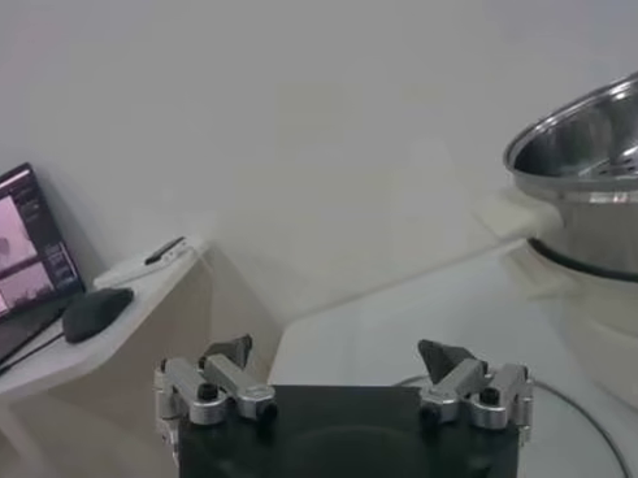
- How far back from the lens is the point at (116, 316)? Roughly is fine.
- Around 54 cm.
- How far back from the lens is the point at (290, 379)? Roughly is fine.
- Around 63 cm.
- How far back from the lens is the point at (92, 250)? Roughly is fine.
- Around 80 cm.
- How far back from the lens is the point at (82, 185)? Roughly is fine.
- Around 75 cm.
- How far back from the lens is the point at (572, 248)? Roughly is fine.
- Around 31 cm.
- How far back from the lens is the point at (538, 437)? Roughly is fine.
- Around 37 cm.
